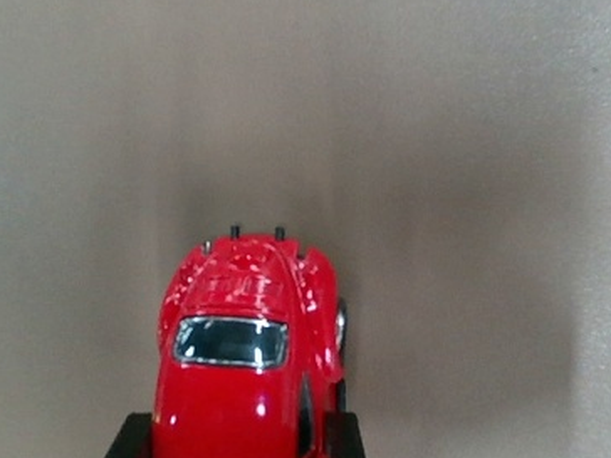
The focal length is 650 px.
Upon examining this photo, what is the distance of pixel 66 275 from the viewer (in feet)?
0.633

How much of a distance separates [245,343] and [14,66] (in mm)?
112

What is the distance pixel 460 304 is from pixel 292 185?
0.052 m

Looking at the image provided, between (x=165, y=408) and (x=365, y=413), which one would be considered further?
(x=365, y=413)

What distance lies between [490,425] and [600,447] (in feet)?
0.084

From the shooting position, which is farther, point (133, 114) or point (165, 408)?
point (133, 114)

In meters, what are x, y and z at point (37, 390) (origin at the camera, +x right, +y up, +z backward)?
(-0.085, -0.051, -0.204)

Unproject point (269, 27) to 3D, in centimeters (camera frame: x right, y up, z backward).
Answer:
(-0.9, 5.1, -16.2)

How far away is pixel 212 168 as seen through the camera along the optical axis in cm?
17.4

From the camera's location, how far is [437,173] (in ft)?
0.520

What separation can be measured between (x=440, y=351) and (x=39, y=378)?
124 mm

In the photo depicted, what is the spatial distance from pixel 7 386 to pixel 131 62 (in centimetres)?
11.3

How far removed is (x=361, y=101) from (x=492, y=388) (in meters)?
0.079

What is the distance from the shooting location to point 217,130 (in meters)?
0.171

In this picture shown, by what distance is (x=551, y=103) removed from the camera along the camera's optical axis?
0.488 feet

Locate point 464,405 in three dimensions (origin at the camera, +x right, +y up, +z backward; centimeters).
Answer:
(4.0, -4.4, -16.8)

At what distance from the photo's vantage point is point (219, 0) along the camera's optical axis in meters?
0.164

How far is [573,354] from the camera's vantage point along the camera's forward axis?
0.522ft

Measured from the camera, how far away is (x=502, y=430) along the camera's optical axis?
16.7cm

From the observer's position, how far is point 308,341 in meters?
0.150
